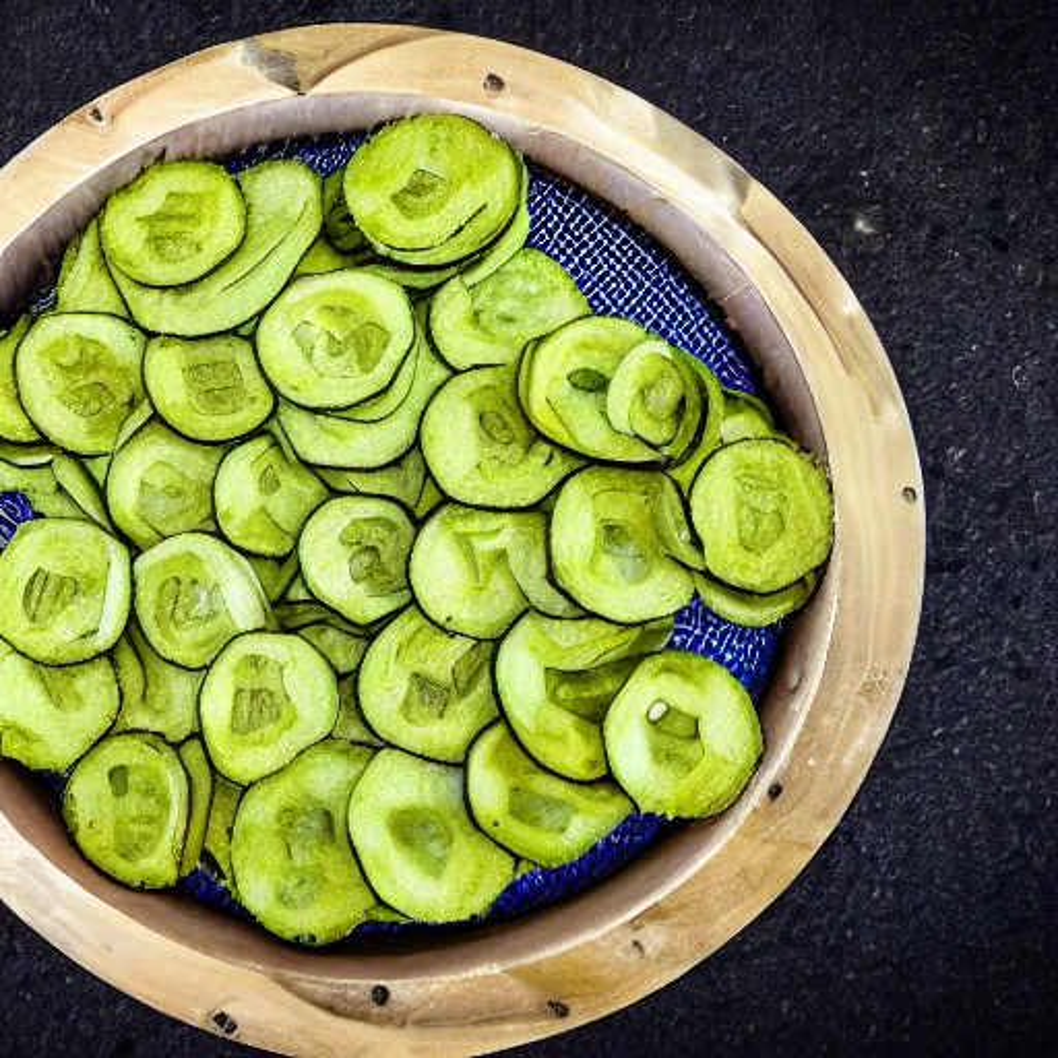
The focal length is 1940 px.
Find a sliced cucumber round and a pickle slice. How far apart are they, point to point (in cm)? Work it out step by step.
Sliced cucumber round: pixel (246, 265), depth ≈ 46.7 cm
Pickle slice: pixel (302, 848), depth ≈ 47.3 cm
Difference across the image ≈ 14.2 cm
Depth difference = 47.3 - 46.7 = 0.6 cm
Distance = √(difference across the image² + depth difference²) = √(14.2² + 0.6²) = 14.2 cm
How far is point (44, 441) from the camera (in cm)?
48.0
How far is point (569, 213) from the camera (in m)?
0.500
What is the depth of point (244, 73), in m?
0.468
